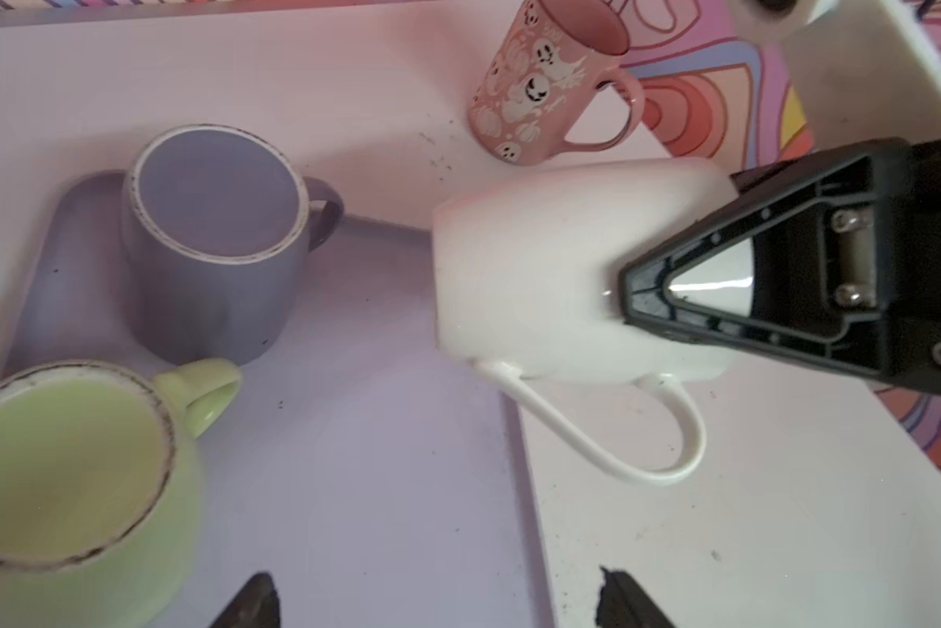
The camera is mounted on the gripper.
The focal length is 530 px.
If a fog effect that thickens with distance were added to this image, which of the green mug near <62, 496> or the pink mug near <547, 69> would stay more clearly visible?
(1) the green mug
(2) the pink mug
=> (1)
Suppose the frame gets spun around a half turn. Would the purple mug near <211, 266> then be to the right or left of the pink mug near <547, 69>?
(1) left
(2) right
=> (2)
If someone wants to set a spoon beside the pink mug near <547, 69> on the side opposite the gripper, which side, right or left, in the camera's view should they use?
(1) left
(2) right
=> (2)
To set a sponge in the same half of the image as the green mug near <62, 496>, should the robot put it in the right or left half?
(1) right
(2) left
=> (2)
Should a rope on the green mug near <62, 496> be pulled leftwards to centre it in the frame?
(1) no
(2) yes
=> (1)
